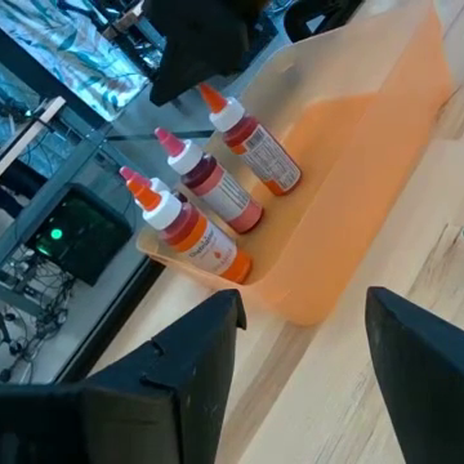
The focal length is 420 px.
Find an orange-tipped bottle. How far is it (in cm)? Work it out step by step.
Pixel: (190, 232)
Edge pixels: (171, 247), (202, 212)
Apparent span = √((202 - 171)² + (247 - 212)²) = 47 px
Actual span ≈ 3.5 cm
Distance = focal length · actual span / apparent span = 420 · 3.5 / 47 = 31.3 cm
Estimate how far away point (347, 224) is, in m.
0.260
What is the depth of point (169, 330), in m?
0.079
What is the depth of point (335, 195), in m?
0.244
